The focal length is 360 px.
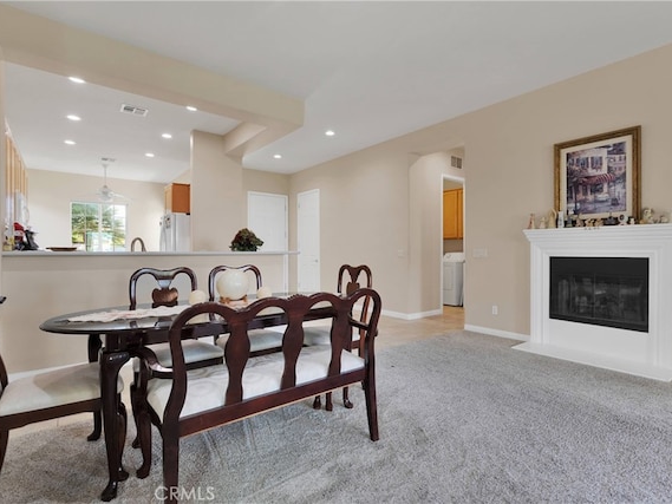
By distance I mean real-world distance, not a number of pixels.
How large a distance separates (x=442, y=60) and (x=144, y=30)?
2.48 m

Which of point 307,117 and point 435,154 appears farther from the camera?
point 435,154

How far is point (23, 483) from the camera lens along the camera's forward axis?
167cm

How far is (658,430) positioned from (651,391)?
2.24 feet

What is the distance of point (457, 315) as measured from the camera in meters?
5.66

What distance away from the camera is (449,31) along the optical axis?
9.15 ft

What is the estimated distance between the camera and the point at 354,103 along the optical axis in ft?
13.7

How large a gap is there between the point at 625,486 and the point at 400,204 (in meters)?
4.33

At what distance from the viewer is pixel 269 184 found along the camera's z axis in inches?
302

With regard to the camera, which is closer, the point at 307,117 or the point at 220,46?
the point at 220,46

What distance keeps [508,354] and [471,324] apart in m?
1.05

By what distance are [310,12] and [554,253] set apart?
3.15 metres

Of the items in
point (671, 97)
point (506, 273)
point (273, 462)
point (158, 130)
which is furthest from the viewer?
point (158, 130)

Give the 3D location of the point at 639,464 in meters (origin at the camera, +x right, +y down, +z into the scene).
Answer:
(1.47, 1.03, 1.67)

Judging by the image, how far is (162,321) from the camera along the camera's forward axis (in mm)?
1836

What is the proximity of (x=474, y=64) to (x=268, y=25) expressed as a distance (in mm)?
1877

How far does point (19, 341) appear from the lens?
298 centimetres

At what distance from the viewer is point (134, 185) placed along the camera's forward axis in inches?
338

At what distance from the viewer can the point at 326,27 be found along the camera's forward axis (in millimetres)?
2759

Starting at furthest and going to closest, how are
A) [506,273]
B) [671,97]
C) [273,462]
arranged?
[506,273]
[671,97]
[273,462]

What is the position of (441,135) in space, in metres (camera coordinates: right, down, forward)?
(1.44, -1.60, 4.83)

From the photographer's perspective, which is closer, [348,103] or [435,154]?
[348,103]

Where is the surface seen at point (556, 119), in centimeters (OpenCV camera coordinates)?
(232, -139, 366)
